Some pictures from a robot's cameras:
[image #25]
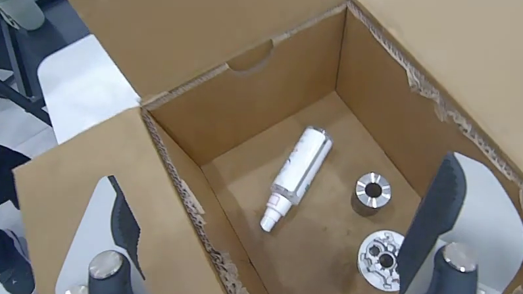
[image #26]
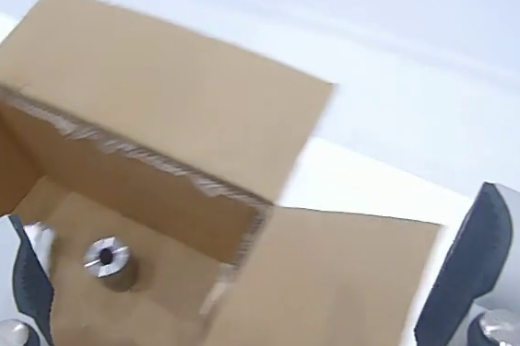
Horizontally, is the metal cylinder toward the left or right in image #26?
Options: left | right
left
